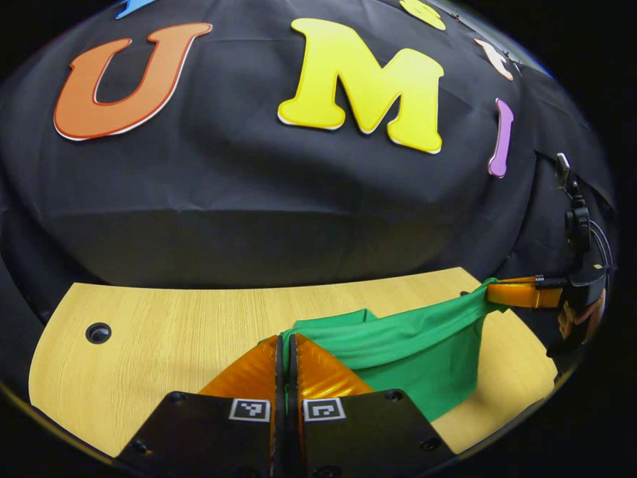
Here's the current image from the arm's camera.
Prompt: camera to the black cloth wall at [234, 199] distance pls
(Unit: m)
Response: 0.337 m

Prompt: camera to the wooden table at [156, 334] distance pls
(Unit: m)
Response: 0.255 m

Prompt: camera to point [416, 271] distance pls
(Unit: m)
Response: 0.583 m

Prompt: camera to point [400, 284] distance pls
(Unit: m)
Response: 0.525 m

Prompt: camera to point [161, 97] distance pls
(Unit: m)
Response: 0.221 m

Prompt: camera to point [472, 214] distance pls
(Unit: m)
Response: 0.541 m

